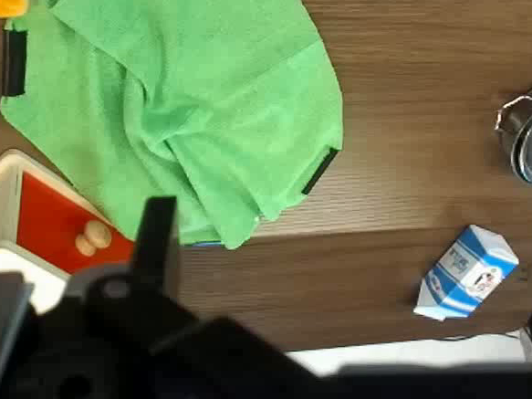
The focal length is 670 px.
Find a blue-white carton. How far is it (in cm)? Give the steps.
Location: (467, 271)
Edges: (440, 257), (484, 299)
Size in pixels = √((484 − 440)² + (299 − 257)²) = 61 px
Physical size ≈ 5.9 cm
Distance = focal length × physical size / size in pixels = 670 × 5.9 / 61 = 64.8 cm
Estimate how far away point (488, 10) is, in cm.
51.0
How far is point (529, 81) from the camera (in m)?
0.56
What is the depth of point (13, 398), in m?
0.10
